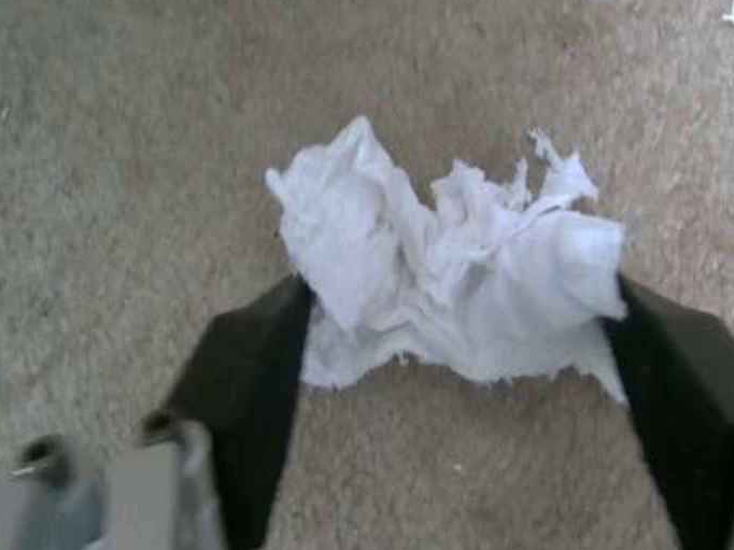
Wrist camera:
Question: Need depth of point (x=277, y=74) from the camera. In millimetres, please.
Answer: 138 mm.

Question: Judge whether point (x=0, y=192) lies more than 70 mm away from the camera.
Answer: Yes.

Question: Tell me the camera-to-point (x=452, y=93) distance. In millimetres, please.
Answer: 136 mm.

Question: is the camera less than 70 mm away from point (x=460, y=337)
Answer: No.

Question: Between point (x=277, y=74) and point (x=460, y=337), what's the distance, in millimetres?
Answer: 69 mm.

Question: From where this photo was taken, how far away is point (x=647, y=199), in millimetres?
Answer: 133 mm.

